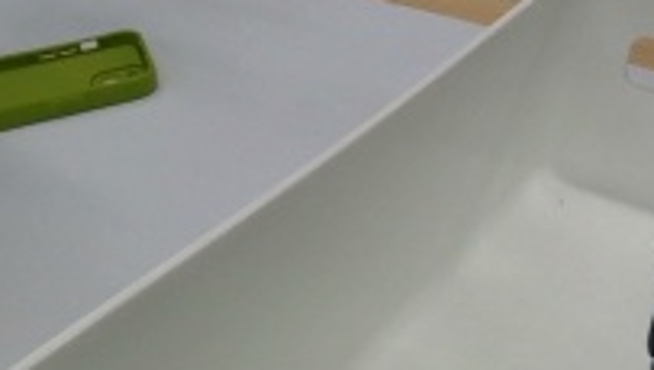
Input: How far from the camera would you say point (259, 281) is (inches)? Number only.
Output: 7.1
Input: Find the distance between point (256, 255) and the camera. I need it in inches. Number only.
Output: 6.9
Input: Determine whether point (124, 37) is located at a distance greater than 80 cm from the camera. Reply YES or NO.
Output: NO
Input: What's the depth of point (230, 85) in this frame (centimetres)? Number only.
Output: 41.1
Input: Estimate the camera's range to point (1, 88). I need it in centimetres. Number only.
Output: 41.4
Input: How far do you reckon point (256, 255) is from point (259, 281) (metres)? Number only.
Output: 0.009
